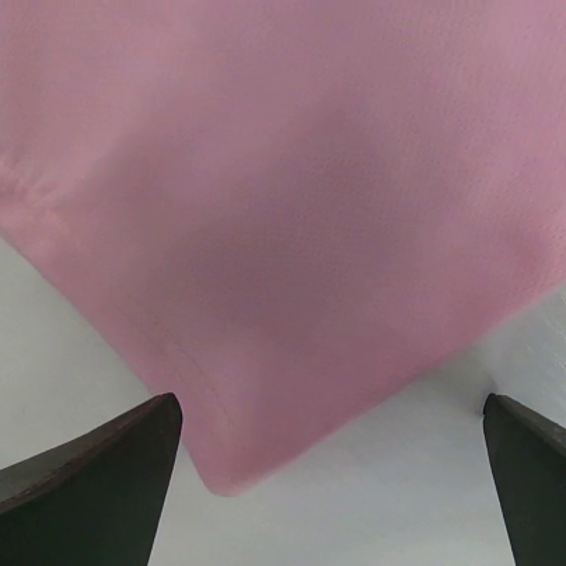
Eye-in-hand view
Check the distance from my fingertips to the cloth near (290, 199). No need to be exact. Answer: Measured at the fingertips, my distance to the cloth near (290, 199) is 6 cm.
